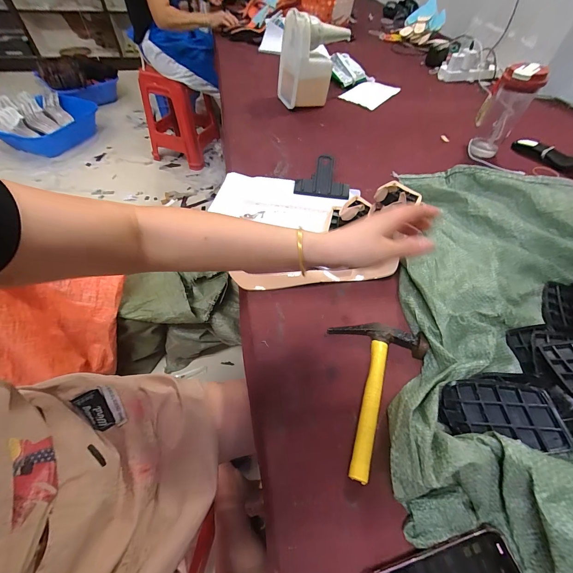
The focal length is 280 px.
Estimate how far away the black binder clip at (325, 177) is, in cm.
60.7
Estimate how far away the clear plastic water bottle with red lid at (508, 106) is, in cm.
69.0
